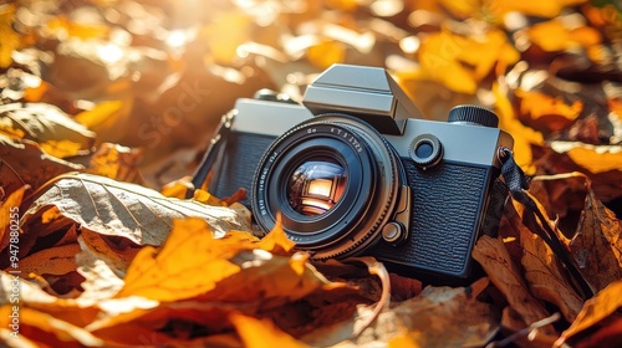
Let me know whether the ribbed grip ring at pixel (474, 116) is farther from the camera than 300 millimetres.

yes

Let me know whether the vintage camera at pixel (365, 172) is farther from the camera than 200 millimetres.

yes

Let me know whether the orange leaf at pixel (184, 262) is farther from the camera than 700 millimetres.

no

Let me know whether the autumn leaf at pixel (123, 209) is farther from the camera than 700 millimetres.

no

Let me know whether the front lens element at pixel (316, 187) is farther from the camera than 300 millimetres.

yes

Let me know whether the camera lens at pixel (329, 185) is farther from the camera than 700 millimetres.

no

